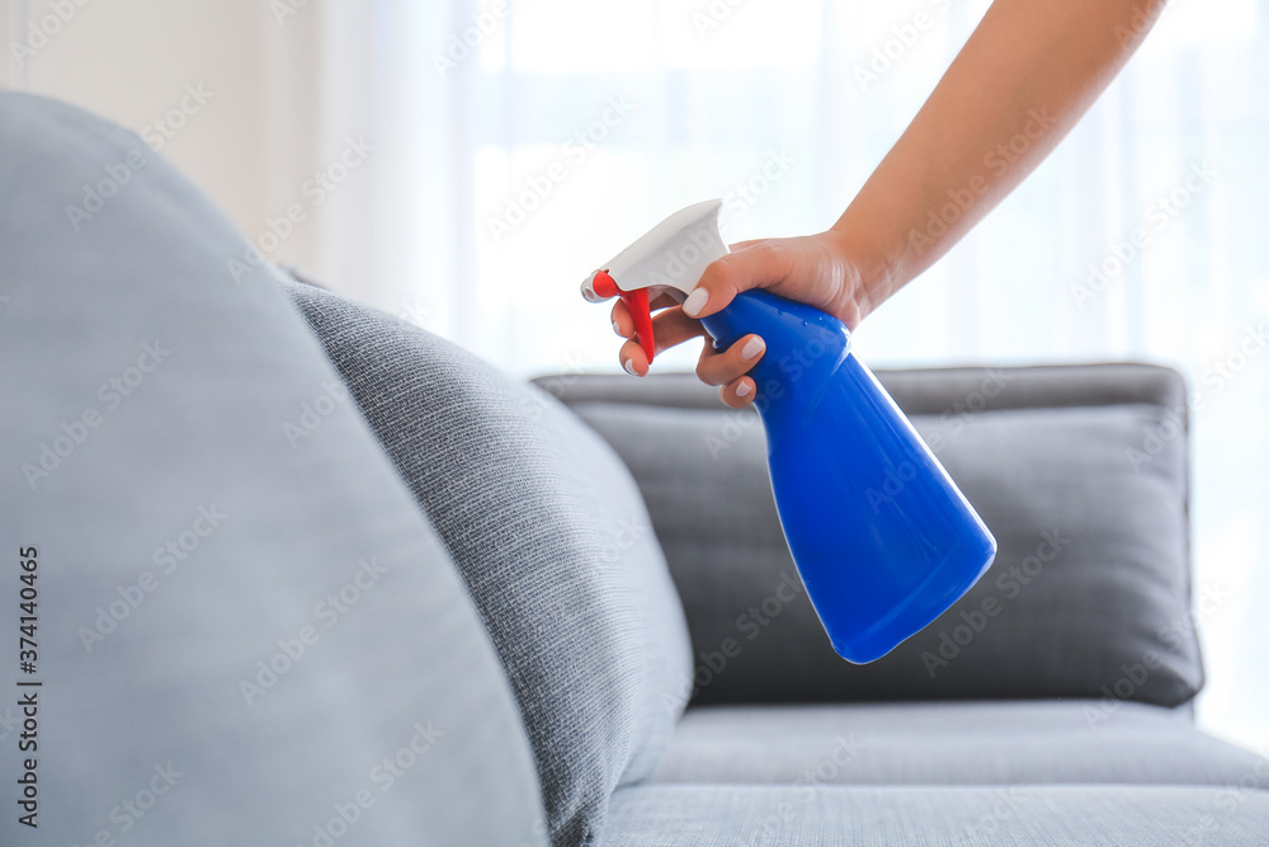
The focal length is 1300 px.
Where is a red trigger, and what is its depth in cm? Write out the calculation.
Pixel: (631, 306)
Edges: (602, 271), (654, 348)
Size in pixels = √((654 - 602)² + (348 - 271)²) = 93 px
Physical size ≈ 5.2 cm
Depth = focal length · physical size / size in pixels = 1300 · 5.2 / 93 = 72.7 cm
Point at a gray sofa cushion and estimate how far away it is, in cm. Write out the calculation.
Pixel: (1023, 488)
Edges: (652, 518), (1185, 554)
Size in pixels = √((1185 - 652)² + (554 - 518)²) = 534 px
Physical size ≈ 54.1 cm
Depth = focal length · physical size / size in pixels = 1300 · 54.1 / 534 = 131.7 cm
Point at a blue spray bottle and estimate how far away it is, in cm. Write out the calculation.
Pixel: (825, 452)
Edges: (665, 220), (939, 612)
Size in pixels = √((939 - 665)² + (612 - 220)²) = 478 px
Physical size ≈ 26.6 cm
Depth = focal length · physical size / size in pixels = 1300 · 26.6 / 478 = 72.3 cm
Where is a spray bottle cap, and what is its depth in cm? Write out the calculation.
Pixel: (660, 266)
Edges: (593, 302), (721, 207)
Size in pixels = √((721 - 593)² + (302 - 207)²) = 159 px
Physical size ≈ 8.9 cm
Depth = focal length · physical size / size in pixels = 1300 · 8.9 / 159 = 72.8 cm
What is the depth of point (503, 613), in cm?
65.2
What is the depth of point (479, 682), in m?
0.554
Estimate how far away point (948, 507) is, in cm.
70.7
